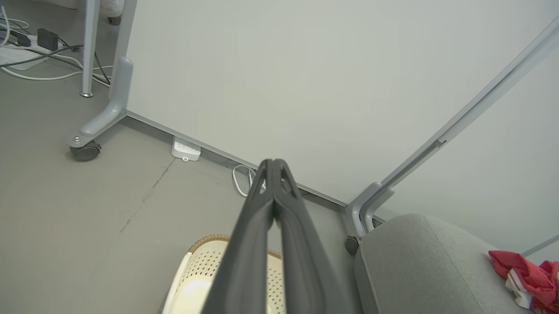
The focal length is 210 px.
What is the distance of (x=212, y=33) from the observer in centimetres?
55.5

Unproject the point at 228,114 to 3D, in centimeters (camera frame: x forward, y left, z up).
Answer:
(68.6, 16.1, 11.5)

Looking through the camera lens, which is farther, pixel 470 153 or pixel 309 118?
pixel 470 153

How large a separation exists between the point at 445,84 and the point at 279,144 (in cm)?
54.4

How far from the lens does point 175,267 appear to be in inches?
19.28

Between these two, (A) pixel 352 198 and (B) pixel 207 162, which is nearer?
(B) pixel 207 162

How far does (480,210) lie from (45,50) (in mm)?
1957

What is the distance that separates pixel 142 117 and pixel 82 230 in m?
0.372

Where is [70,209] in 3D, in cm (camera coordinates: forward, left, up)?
(46.3, 47.2, -13.4)

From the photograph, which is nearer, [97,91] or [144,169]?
[144,169]

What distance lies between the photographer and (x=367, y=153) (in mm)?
775

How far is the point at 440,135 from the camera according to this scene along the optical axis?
738 mm

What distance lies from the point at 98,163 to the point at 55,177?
0.097 metres

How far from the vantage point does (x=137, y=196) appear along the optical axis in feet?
1.868

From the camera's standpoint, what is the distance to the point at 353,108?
0.674 meters

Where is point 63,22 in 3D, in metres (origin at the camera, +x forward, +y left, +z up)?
(0.998, 1.079, 0.642)

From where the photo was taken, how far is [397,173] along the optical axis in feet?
2.737

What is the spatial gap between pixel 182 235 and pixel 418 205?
3.129ft

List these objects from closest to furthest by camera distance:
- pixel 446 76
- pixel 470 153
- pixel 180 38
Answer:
1. pixel 180 38
2. pixel 446 76
3. pixel 470 153

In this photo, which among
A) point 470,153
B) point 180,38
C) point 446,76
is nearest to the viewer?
point 180,38

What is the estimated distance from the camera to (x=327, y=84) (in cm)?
63.1

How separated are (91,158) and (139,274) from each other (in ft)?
1.150

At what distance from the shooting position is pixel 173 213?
587 millimetres
